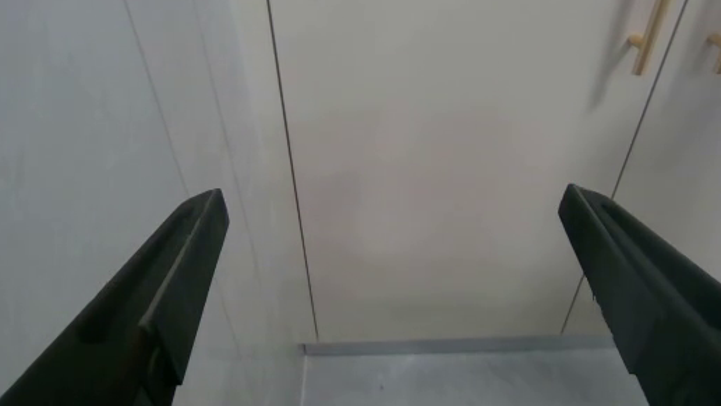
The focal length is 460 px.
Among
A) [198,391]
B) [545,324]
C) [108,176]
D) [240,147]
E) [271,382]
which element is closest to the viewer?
[108,176]

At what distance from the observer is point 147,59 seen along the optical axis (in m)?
0.25

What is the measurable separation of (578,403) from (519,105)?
540 millimetres

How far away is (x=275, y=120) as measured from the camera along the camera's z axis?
47.7 centimetres

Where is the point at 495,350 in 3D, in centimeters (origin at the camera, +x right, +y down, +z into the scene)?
(24.4, 26.6, 79.8)

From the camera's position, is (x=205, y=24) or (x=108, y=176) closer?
(x=108, y=176)

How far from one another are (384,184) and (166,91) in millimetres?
301

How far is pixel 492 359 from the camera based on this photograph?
789 mm

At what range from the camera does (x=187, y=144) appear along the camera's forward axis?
0.30 m

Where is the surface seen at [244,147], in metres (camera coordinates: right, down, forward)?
(-0.110, -0.053, 0.435)

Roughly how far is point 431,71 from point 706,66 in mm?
289

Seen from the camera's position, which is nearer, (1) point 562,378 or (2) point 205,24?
(2) point 205,24

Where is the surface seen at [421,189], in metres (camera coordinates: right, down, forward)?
(0.074, -0.017, 0.541)

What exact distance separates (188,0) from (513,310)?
601 mm

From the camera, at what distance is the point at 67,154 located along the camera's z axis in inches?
7.24

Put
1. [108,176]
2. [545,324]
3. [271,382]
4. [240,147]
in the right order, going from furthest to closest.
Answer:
[545,324], [271,382], [240,147], [108,176]

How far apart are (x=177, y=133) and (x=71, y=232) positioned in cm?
11.8

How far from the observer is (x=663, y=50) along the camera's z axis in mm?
458

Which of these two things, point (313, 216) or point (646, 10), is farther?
point (313, 216)

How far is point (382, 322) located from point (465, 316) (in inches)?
5.03

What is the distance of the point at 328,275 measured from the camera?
2.037 feet

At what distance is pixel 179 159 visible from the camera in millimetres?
291

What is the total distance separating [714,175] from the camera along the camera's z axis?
0.55m
